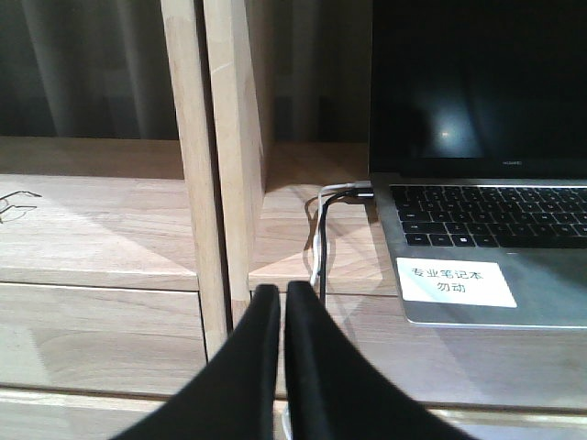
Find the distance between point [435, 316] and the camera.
Around 12.5 in.
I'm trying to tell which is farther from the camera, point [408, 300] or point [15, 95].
Point [15, 95].
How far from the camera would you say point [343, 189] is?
Around 19.5 in.
